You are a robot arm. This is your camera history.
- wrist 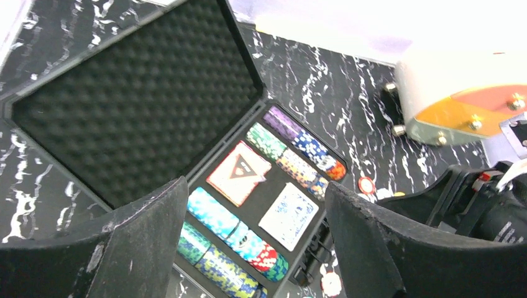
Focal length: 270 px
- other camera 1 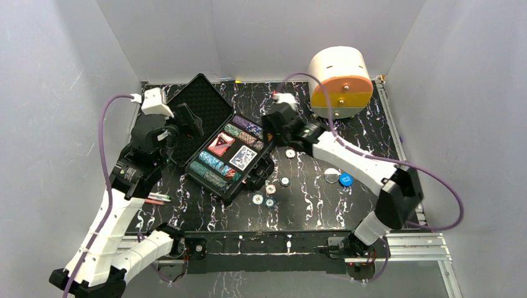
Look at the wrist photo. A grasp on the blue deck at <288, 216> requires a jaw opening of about 2.7 inches.
